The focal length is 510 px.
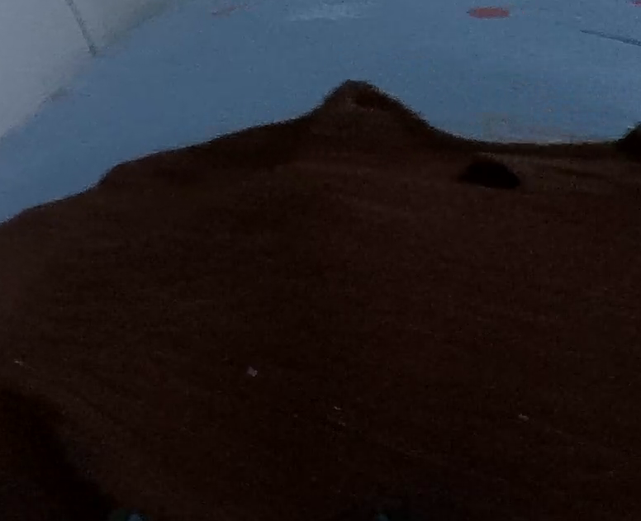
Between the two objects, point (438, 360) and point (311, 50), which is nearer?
point (438, 360)

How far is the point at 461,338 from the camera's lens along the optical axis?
0.501 feet

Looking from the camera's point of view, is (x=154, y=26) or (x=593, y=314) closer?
(x=593, y=314)

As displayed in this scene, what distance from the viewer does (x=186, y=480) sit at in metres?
0.14

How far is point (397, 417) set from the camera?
5.44 inches

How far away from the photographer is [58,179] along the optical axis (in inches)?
14.50

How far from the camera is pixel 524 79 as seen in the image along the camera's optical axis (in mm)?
322

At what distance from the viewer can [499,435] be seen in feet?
0.42

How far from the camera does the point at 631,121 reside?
26.5cm

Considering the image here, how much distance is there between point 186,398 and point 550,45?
39.2cm

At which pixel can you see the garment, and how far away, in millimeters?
[354, 318], 166 millimeters

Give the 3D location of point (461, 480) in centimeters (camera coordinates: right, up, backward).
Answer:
(3.9, -5.6, -12.2)

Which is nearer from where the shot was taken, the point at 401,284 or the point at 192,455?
the point at 192,455

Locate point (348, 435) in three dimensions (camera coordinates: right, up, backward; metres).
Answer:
(0.008, -0.049, -0.138)

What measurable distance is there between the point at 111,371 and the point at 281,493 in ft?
0.29

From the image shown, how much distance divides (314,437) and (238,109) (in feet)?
0.92

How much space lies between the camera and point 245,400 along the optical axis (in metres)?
0.16
